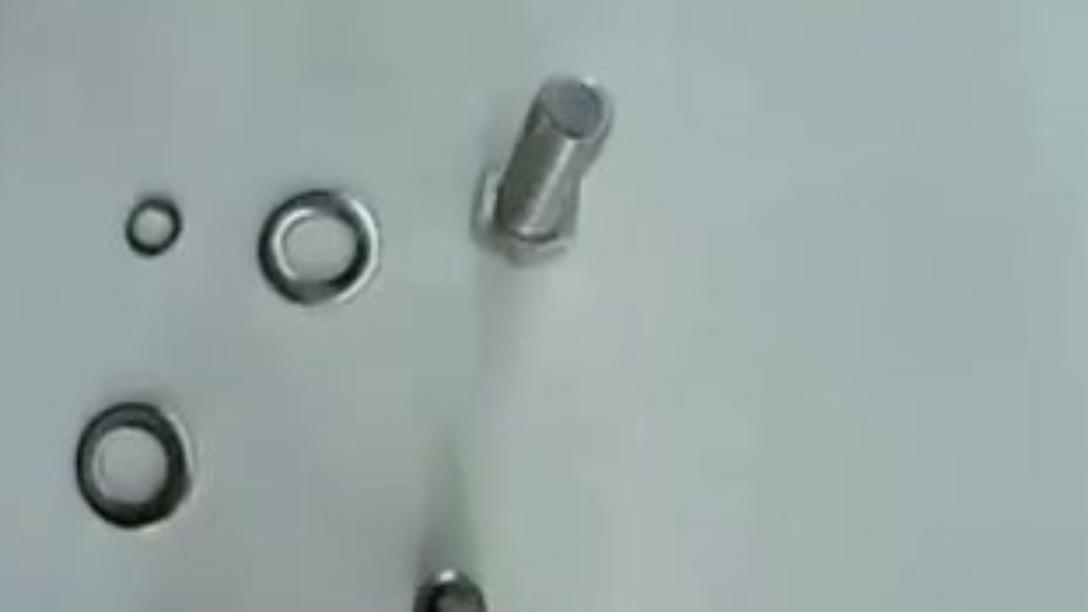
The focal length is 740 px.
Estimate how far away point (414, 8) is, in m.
0.24
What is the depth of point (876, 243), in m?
0.23
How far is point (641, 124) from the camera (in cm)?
23.4
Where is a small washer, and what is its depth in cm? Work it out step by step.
Pixel: (323, 204)
Edges: (260, 248), (376, 248)
Size in the image = 376 - 260 = 116 px
Physical size: about 3.4 cm
Depth = focal length * physical size / size in the image = 740 * 3.4 / 116 = 21.7 cm
